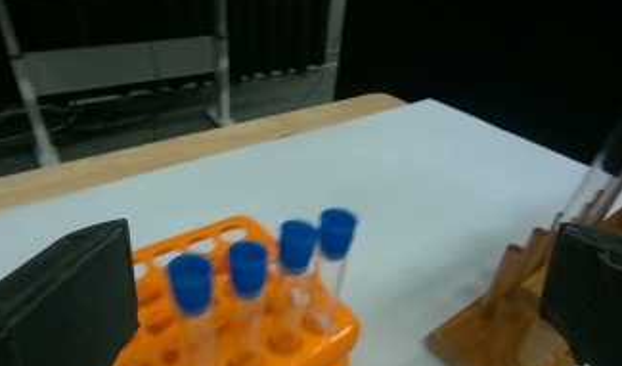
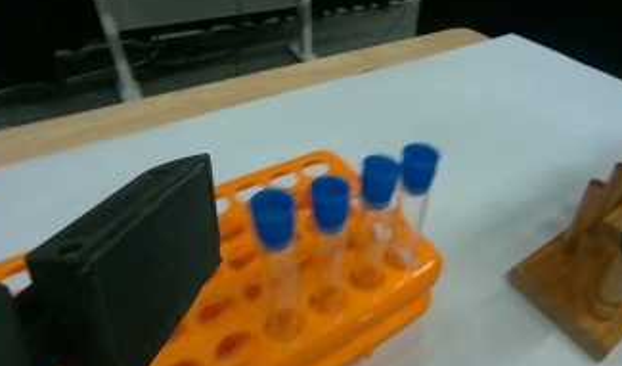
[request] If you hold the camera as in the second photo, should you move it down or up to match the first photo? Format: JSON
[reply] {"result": "up"}
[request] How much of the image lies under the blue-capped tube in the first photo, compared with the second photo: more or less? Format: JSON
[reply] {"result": "less"}
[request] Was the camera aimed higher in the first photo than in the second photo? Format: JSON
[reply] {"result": "yes"}
